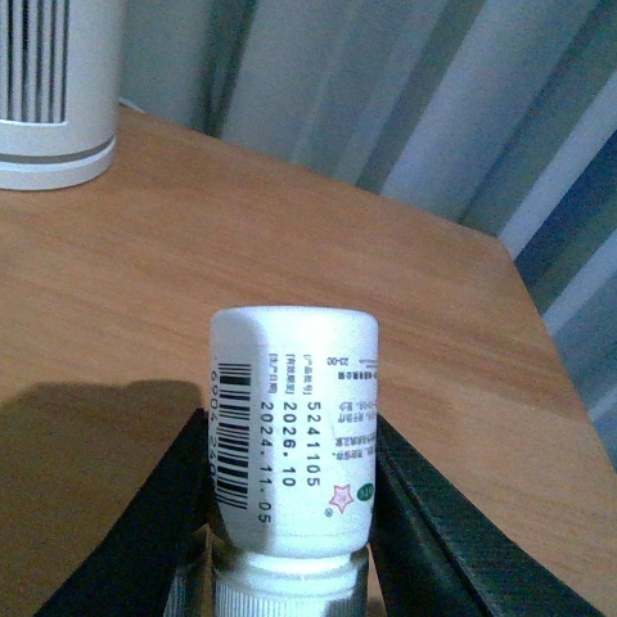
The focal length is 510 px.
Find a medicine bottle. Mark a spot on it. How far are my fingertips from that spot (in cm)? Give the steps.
Where the fingertips would meet: pixel (279, 429), depth ≈ 10.0 cm
Medicine bottle: pixel (293, 426), depth ≈ 7.6 cm
Forward = object depth - fingertip depth = 7.6 - 10.0 = -2.4 cm
Right of the fingertips ≈ 0.0 cm
Down from the fingertips ≈ -0.6 cm
Straight-line distance = sqrt(forward^2 + right^2 + down^2) = sqrt((-2.4)^2 + 0.0^2 + (-0.6)^2) = 2.5 cm
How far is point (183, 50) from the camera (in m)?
0.450
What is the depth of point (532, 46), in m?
0.404
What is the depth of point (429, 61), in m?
0.418
